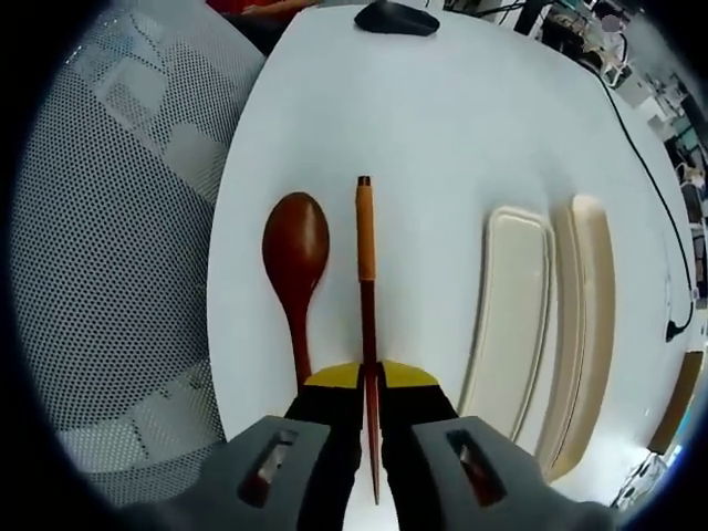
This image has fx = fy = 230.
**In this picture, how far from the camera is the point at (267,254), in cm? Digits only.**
12.3

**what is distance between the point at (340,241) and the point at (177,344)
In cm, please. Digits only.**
14.5

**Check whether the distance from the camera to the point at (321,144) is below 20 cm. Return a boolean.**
True

